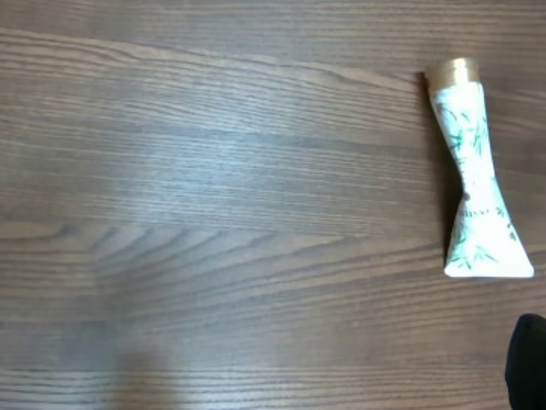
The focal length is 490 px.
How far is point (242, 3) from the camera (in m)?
0.461
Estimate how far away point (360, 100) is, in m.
0.481
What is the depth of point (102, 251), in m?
0.420
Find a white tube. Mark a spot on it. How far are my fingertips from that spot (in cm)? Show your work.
Where the fingertips would meet: at (236, 341), depth ≈ 9.5 cm
White tube: at (486, 251), depth ≈ 45.0 cm
Forward = object depth - fingertip depth = 45.0 - 9.5 = 35.5 cm
Right of the fingertips ≈ 22.6 cm
Down from the fingertips ≈ 4.3 cm
Distance = sqrt(forward^2 + right^2 + down^2) = sqrt(35.5^2 + 22.6^2 + 4.3^2) = 42.3 cm
